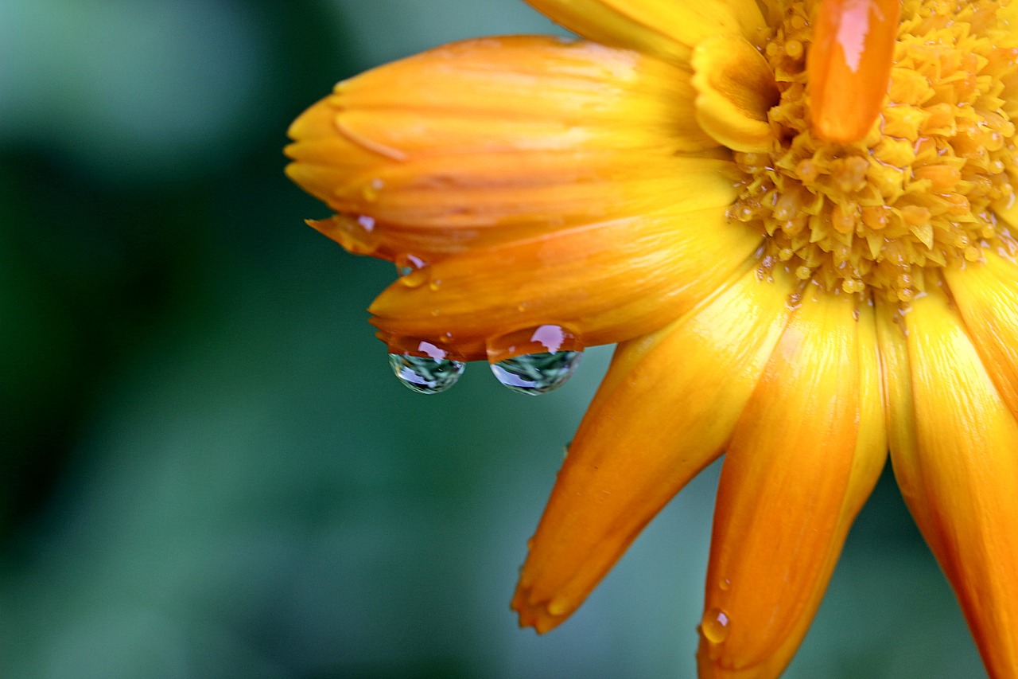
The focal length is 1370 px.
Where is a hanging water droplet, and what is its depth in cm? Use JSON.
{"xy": [537, 371], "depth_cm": 7.5}
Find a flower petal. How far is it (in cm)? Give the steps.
Location: (497, 137)
Edge pixels: (289, 155), (693, 119)
Span in the image = √((693 − 289)² + (155 − 119)²) = 406 px
Actual span ≈ 2.0 cm
Depth = focal length × actual span ÷ span in the image = 1370 × 2.0 ÷ 406 = 6.7 cm
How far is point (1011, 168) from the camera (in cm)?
8.3
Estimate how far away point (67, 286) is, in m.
0.100
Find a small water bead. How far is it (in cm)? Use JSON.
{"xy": [534, 358], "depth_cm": 7.4}
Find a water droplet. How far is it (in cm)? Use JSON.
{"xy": [533, 341], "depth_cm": 7.3}
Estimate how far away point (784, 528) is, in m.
0.077
